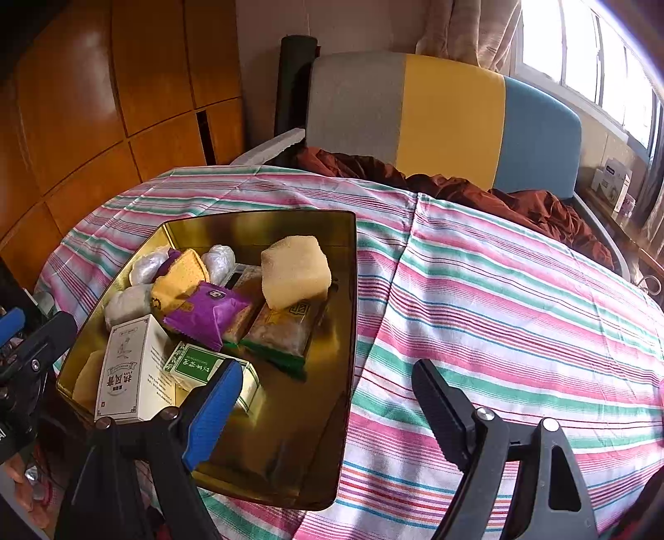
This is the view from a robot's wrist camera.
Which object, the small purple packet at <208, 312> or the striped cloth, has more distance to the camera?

The striped cloth.

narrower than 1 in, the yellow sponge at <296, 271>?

Nope.

